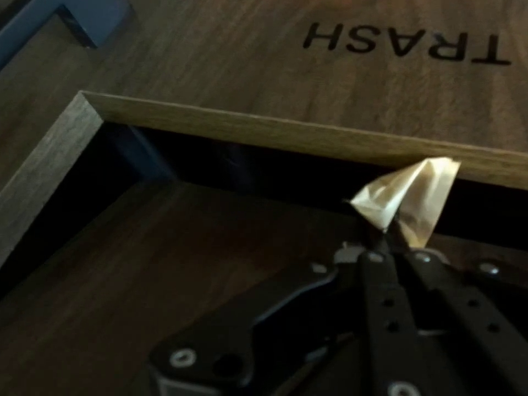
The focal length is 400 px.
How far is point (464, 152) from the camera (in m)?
0.138
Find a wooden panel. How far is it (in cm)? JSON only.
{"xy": [255, 66], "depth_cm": 17.3}
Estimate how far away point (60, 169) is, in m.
0.181
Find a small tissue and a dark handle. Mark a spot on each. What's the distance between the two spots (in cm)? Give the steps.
Small tissue: at (423, 198), depth ≈ 14.6 cm
Dark handle: at (0, 58), depth ≈ 15.6 cm
Difference in the image plane ≈ 16.9 cm
Depth difference = 15.6 − 14.6 = 1.0 cm
Distance = √(difference in the image plane² + depth difference²) = √(16.9² + 1.0²) = 16.9 cm
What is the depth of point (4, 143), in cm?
17.1
